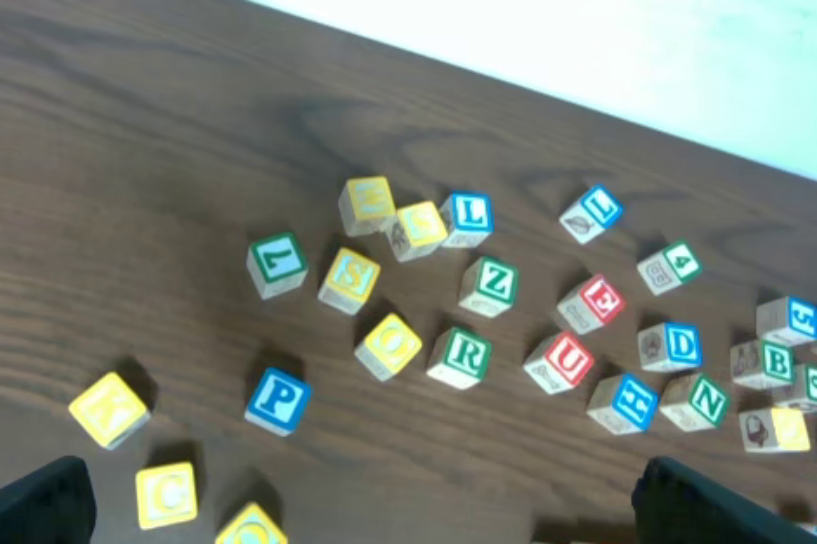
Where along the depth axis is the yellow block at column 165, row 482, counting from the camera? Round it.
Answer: 31 centimeters.
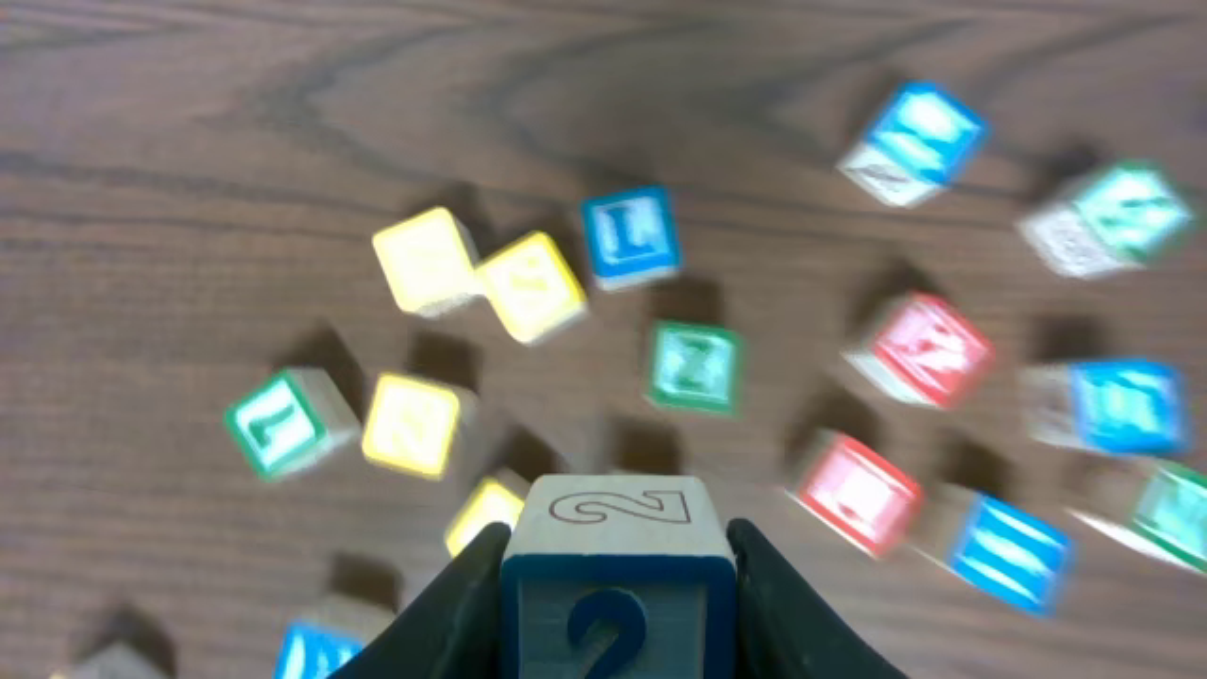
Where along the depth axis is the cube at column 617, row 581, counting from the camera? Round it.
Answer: 8 centimeters.
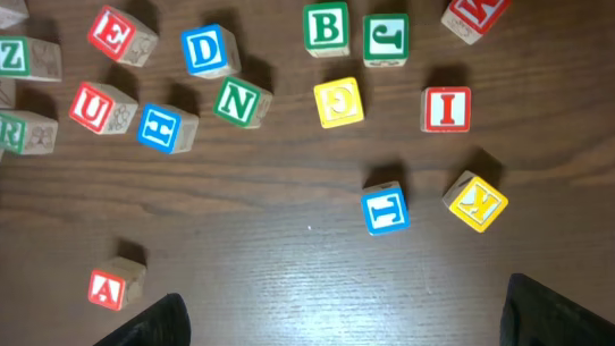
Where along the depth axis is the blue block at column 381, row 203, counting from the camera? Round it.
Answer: 27 centimeters.
